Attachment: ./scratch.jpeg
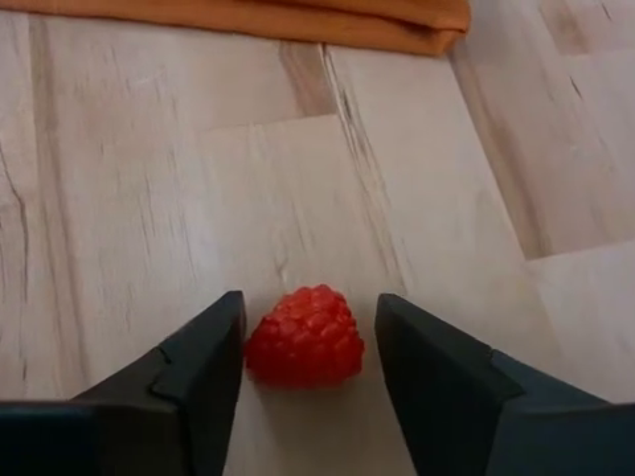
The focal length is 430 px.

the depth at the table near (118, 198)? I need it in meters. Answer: Close to 0.111 metres.
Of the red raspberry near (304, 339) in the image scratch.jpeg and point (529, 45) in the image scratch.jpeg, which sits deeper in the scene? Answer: I think point (529, 45) in the image scratch.jpeg.
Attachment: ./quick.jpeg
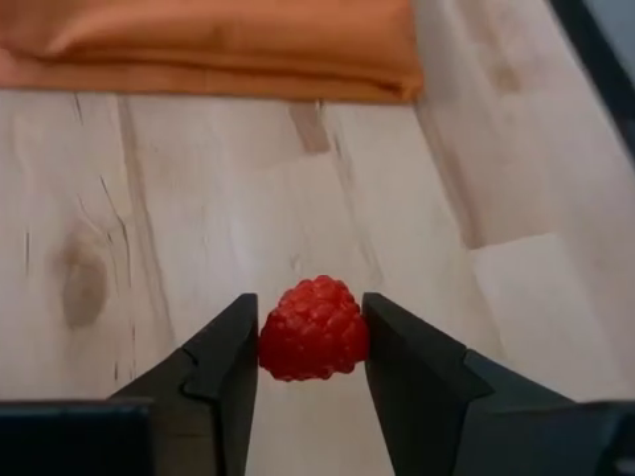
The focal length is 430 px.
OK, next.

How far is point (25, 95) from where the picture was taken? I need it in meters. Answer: Around 0.177 metres.
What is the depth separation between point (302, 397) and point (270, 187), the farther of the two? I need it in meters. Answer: Around 0.025 metres deeper.
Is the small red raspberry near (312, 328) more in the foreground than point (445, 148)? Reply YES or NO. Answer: YES
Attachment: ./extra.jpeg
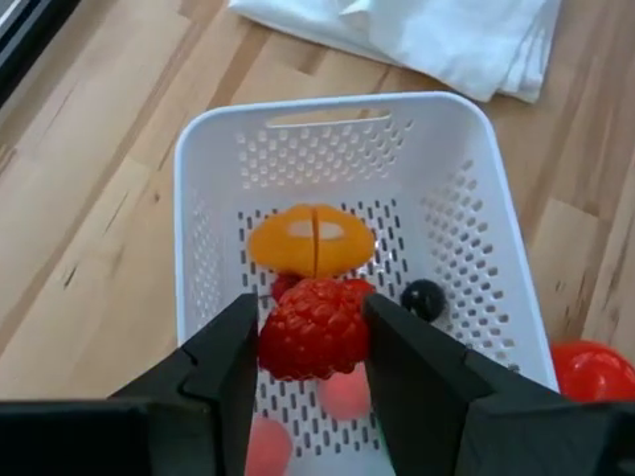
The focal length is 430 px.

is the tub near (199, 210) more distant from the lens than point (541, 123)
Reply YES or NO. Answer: NO
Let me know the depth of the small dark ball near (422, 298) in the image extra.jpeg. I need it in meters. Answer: It's roughly 0.248 metres from the lens.
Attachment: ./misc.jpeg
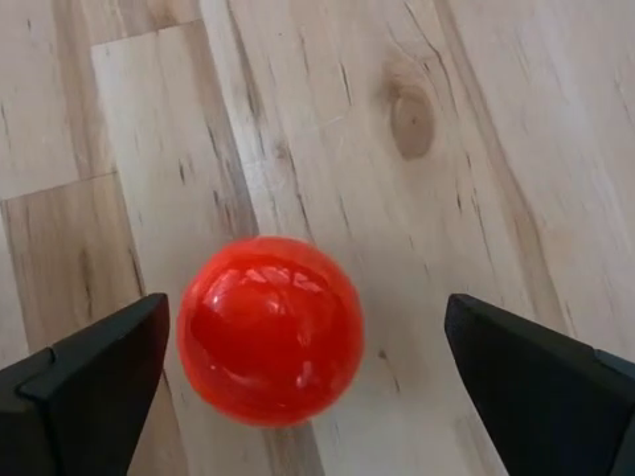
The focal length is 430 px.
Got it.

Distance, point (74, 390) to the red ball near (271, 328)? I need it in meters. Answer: Best guess: 0.056 metres.
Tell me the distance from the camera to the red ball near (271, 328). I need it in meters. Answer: Somewhere near 0.112 metres.
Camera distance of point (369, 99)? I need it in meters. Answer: Close to 0.163 metres.
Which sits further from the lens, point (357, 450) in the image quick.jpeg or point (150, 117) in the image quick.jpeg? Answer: Point (150, 117) in the image quick.jpeg lies farther out.
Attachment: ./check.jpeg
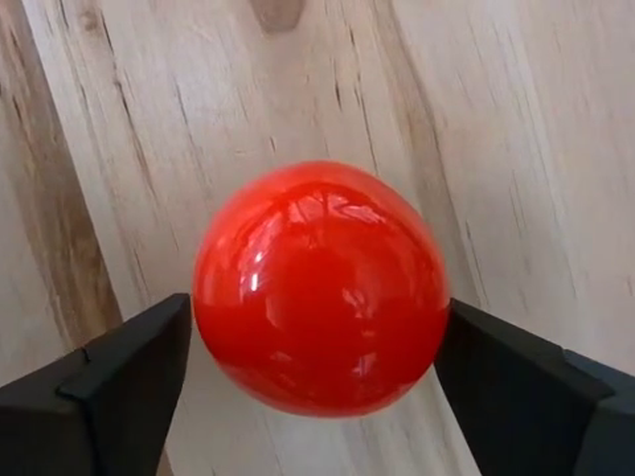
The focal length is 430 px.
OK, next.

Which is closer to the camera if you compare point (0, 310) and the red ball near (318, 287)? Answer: The red ball near (318, 287) sits closer.
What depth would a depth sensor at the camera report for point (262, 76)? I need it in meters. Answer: 0.115 metres or so.
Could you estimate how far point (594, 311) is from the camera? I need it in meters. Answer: It's about 0.138 metres away.
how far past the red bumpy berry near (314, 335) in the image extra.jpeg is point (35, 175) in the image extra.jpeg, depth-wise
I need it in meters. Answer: Just about 0.167 metres.
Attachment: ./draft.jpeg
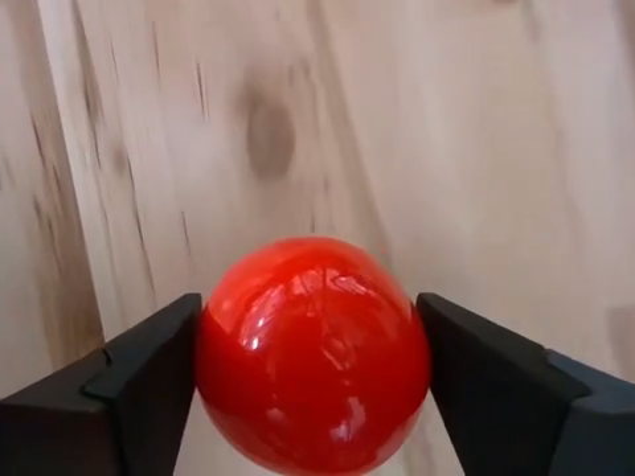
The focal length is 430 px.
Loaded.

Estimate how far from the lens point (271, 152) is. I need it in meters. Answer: The camera is 0.145 metres from point (271, 152).
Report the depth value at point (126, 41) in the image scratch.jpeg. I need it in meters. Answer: I'd estimate 0.126 metres.
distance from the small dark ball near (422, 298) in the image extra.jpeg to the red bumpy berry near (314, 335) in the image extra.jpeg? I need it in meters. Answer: Roughly 0.165 metres.
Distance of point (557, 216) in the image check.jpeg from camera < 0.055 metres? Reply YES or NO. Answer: NO
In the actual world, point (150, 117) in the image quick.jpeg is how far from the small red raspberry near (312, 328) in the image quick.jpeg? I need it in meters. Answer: I'd say 0.135 metres.
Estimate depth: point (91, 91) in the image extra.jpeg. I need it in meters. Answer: I'd estimate 0.282 metres.
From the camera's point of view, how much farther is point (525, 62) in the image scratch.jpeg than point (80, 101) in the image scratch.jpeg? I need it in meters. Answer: Roughly 0.039 metres.
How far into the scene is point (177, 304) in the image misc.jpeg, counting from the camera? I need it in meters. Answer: The camera is 0.145 metres from point (177, 304) in the image misc.jpeg.
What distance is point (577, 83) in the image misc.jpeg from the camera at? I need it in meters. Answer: 0.173 metres, roughly.
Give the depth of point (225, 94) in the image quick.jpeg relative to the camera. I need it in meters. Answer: It's about 0.191 metres away.
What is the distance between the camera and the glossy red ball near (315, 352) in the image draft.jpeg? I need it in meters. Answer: Roughly 0.082 metres from the viewpoint.
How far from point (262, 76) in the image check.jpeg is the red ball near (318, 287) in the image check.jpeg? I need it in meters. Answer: Around 0.065 metres.
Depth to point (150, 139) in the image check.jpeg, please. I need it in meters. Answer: About 0.109 metres.
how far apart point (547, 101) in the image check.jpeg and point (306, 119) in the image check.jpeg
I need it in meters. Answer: My estimate is 0.073 metres.
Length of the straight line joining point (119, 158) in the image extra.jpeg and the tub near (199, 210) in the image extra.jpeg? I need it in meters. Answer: I'd say 0.103 metres.
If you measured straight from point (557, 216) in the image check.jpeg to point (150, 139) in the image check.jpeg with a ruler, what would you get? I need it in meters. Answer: approx 0.119 metres
